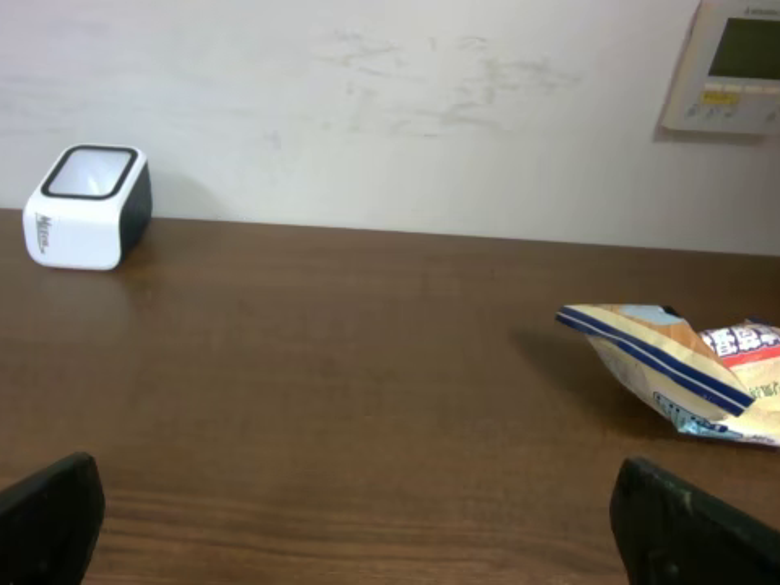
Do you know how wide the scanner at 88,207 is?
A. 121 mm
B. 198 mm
A.
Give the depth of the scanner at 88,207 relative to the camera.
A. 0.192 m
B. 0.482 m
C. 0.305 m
B.
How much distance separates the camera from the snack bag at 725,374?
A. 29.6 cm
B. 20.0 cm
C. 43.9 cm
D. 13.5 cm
A.
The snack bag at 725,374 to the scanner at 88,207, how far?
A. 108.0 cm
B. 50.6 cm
B.
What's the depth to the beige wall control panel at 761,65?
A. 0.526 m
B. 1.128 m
A.
